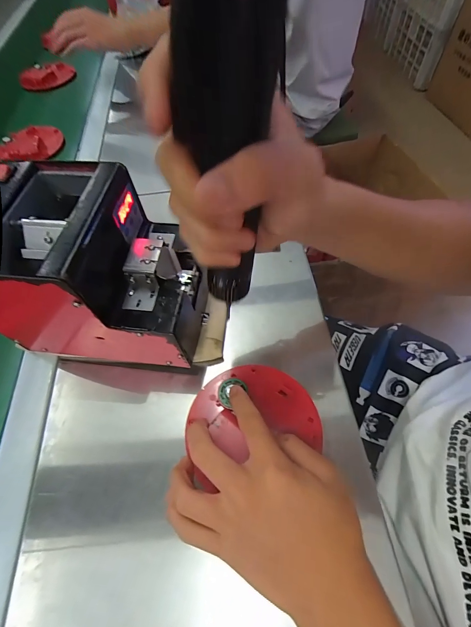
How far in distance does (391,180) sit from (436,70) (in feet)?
5.225

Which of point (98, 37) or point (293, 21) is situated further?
point (293, 21)

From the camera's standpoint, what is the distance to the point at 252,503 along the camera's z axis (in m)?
0.206

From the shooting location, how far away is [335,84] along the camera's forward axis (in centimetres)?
83.8

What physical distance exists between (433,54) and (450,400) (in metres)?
2.429

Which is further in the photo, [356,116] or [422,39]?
[422,39]

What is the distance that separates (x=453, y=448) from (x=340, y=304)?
0.520 meters

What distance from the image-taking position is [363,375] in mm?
464

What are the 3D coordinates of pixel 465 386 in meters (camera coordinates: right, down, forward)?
(0.281, 0.089, 0.369)

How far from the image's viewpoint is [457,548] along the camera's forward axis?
27.3cm

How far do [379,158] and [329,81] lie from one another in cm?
25.0

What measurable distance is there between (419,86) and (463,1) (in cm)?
39.9

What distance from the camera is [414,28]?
197.1cm

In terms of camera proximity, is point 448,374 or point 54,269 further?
point 448,374

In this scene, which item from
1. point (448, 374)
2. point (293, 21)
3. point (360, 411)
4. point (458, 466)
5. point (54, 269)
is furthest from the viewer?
point (293, 21)

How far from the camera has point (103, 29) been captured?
24.03 inches

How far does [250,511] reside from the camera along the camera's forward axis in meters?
0.206

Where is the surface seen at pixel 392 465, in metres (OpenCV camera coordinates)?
(0.178, 0.172, 0.342)

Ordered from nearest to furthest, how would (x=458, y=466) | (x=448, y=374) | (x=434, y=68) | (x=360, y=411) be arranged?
(x=458, y=466)
(x=448, y=374)
(x=360, y=411)
(x=434, y=68)

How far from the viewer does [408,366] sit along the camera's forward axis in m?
0.443

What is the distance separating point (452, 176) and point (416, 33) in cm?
108.8

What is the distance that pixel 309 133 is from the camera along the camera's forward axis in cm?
93.1

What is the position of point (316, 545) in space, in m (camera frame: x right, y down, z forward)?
(0.050, 0.145, 0.189)
